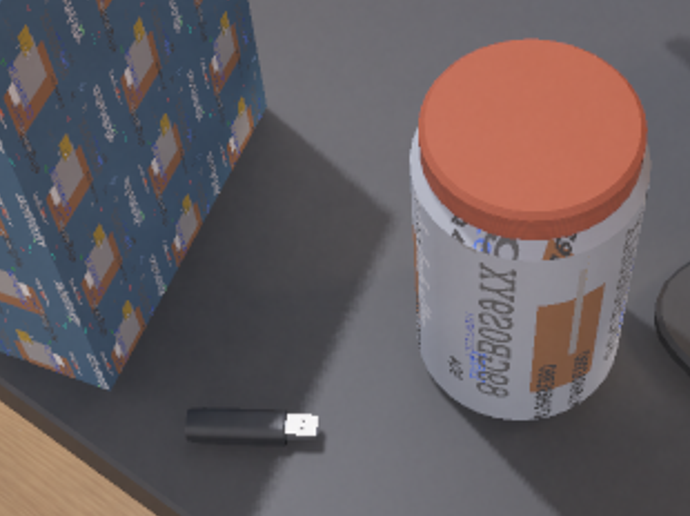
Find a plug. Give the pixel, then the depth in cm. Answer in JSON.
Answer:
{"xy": [248, 425], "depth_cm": 54.6}

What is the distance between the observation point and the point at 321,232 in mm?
604

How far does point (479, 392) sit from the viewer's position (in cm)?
53.5

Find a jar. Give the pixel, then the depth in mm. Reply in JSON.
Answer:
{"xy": [526, 225], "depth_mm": 440}

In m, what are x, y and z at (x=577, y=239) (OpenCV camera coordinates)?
(0.072, -0.006, 0.450)

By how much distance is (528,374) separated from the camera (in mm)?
515

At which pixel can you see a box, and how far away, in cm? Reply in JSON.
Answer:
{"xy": [50, 30], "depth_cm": 43.9}

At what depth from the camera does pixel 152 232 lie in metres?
0.561

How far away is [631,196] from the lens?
457 mm

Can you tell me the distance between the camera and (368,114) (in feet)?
2.084

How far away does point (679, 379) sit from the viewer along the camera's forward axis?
0.557m

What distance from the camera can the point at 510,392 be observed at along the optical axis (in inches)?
20.77

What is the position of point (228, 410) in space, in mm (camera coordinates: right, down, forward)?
(-44, 58, 550)
